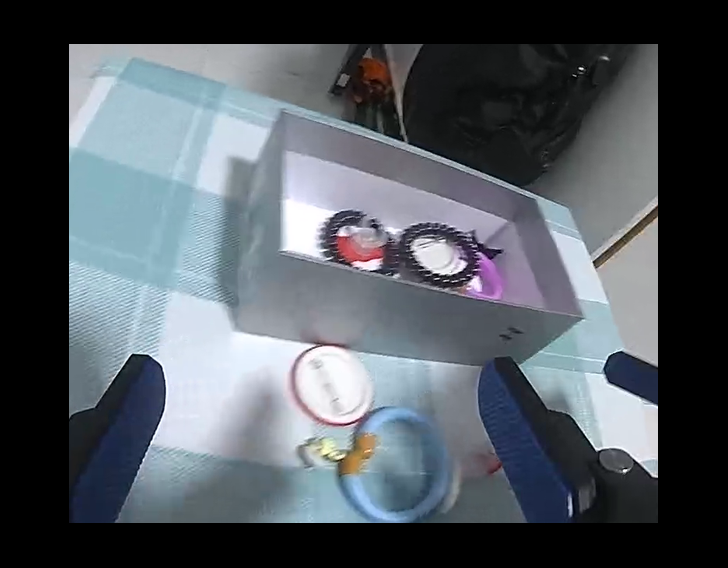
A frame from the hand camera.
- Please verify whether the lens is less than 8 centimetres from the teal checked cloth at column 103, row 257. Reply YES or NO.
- NO
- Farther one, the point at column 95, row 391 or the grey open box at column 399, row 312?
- The grey open box at column 399, row 312
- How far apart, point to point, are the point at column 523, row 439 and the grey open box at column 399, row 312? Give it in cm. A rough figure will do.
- 13 centimetres
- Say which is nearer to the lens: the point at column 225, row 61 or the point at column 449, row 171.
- The point at column 449, row 171
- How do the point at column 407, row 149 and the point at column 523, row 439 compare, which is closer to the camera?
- The point at column 523, row 439
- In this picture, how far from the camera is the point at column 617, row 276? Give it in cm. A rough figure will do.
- 58 centimetres
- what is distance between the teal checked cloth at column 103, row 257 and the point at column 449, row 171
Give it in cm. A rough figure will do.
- 20 centimetres
